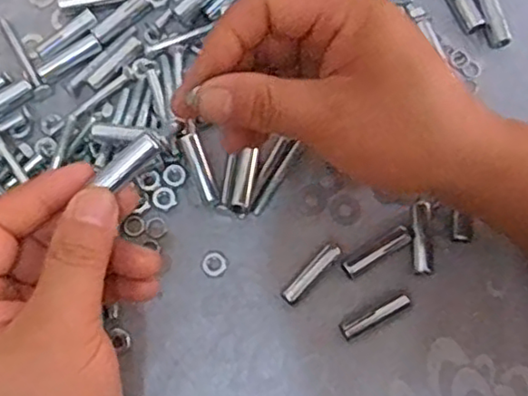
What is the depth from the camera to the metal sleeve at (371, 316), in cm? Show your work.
Opposite edges: (341, 334), (409, 296)
Real span across the line of sight ≈ 4.1 cm
Span in the image = √((409 − 341)² + (334 − 296)²) = 78 px
Focal length ≈ 640 px
Depth = focal length × real span ÷ span in the image = 640 × 4.1 ÷ 78 = 33.6 cm
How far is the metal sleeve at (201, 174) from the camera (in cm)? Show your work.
Opposite edges: (186, 134), (216, 204)
Real span across the line of sight ≈ 4.2 cm
Span in the image = √((216 − 186)² + (204 − 134)²) = 76 px
Depth = focal length × real span ÷ span in the image = 640 × 4.2 ÷ 76 = 35.4 cm
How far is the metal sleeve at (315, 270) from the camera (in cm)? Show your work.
Opposite edges: (337, 245), (285, 301)
Real span across the line of sight ≈ 4.1 cm
Span in the image = √((337 − 285)² + (301 − 245)²) = 76 px
Depth = focal length × real span ÷ span in the image = 640 × 4.1 ÷ 76 = 34.5 cm
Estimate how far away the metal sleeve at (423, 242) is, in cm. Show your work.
Opposite edges: (420, 200), (423, 275)
Real span across the line of sight ≈ 4.0 cm
Span in the image = √((423 − 420)² + (275 − 200)²) = 75 px
Depth = focal length × real span ÷ span in the image = 640 × 4.0 ÷ 75 = 34.1 cm
